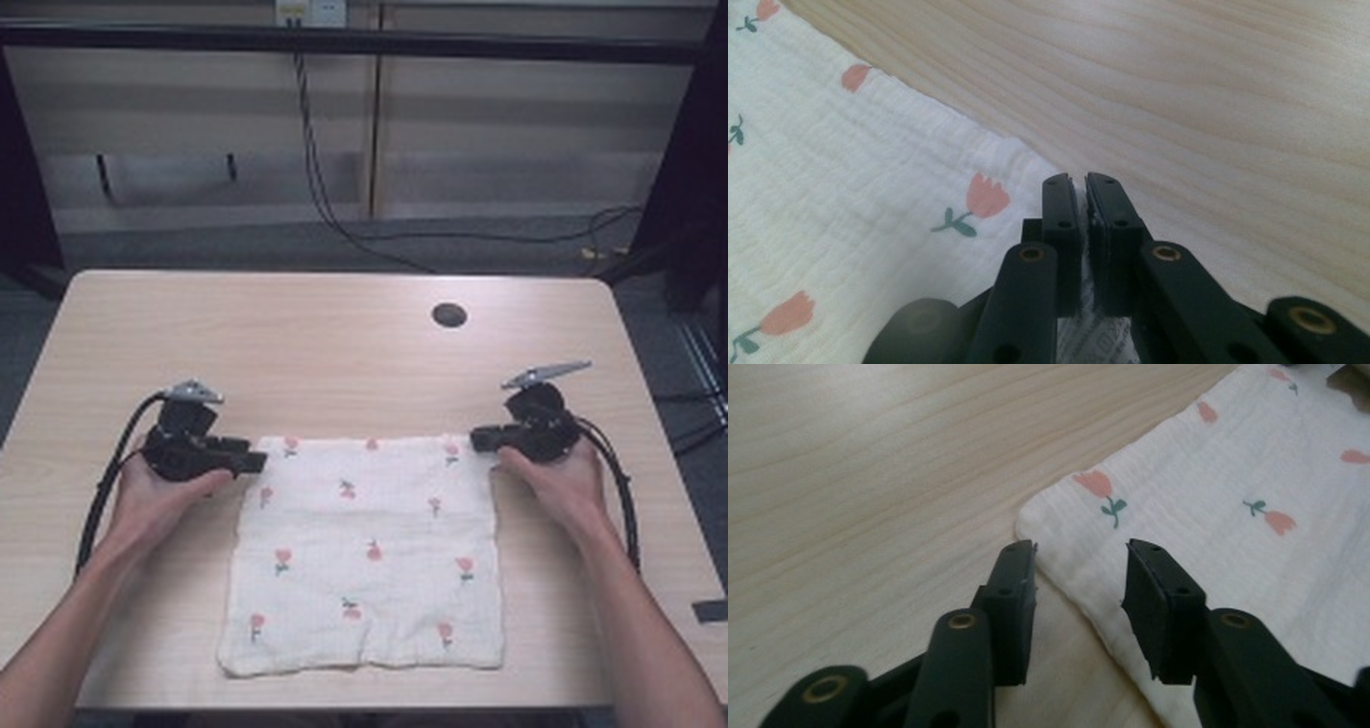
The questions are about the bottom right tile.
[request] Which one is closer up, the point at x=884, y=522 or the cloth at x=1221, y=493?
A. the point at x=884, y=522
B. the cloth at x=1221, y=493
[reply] A
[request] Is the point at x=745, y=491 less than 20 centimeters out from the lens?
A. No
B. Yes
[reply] B
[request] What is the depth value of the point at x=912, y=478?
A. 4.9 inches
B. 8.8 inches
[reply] A
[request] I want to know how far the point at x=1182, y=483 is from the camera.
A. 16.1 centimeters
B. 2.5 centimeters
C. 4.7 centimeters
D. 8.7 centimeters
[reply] A
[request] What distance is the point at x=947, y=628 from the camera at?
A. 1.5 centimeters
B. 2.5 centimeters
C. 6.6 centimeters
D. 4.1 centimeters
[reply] C
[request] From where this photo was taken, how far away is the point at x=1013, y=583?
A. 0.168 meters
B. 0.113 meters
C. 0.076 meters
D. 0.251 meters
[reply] C
